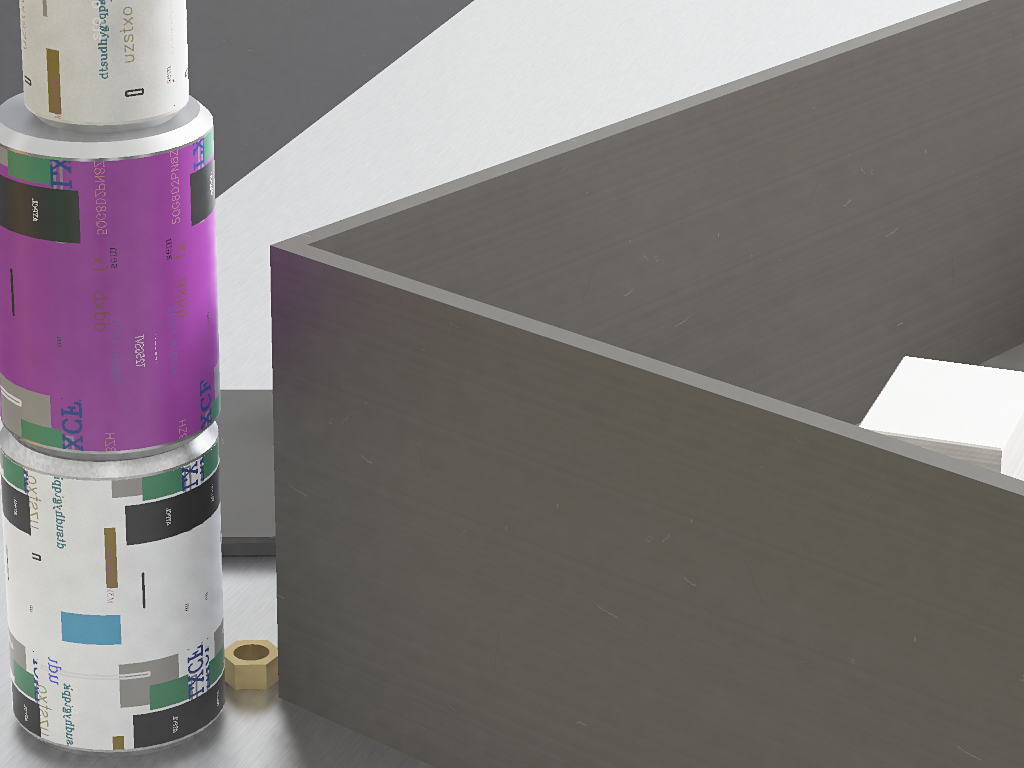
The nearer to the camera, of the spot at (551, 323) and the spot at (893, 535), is the spot at (893, 535).
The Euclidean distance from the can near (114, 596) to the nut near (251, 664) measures 0.3 ft.
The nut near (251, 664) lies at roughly 4.0 ft from the camera.
